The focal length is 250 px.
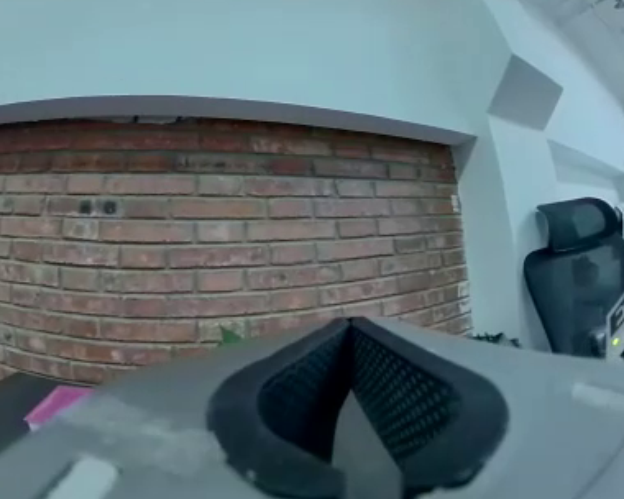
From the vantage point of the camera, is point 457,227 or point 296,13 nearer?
point 296,13

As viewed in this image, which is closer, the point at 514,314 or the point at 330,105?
the point at 330,105

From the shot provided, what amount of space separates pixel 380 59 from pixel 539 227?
2.472ft

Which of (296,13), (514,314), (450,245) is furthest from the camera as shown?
(450,245)

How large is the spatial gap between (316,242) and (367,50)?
1.830 feet

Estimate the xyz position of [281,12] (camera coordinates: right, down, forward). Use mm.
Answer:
(-100, -617, 468)

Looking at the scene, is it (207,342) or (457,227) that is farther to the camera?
(457,227)

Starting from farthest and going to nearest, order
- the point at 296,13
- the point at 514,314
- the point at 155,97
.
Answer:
the point at 514,314, the point at 296,13, the point at 155,97

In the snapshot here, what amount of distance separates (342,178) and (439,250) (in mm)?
398

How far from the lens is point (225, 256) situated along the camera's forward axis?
1.947 ft

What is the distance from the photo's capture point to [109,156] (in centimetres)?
51.0

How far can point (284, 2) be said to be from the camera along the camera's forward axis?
1.534 feet

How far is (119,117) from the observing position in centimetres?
50.7

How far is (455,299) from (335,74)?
78.8 cm

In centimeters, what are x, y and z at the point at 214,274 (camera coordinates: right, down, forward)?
(-23.0, 6.5, 58.7)

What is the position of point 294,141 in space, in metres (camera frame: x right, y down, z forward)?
(-0.051, -0.289, 0.629)

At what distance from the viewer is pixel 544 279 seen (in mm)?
528

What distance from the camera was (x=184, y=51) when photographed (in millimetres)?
419

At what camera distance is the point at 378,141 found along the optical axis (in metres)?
0.695

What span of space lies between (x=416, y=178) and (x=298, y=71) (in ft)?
1.611

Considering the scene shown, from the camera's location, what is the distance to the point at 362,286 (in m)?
0.680

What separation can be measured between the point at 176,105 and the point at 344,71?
0.417 meters

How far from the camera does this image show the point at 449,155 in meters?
0.771
